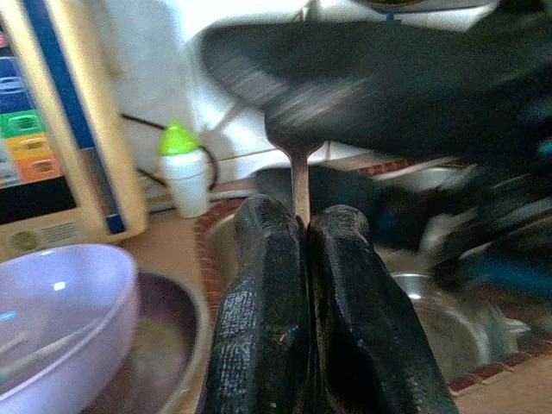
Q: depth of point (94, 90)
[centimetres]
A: 29.7 cm
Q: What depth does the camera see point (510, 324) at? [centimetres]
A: 30.8 cm
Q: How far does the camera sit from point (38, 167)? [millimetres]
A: 295 mm
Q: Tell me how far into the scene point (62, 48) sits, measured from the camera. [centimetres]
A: 27.5 cm
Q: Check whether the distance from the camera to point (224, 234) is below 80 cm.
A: yes
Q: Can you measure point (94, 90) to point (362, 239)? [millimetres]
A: 302 mm
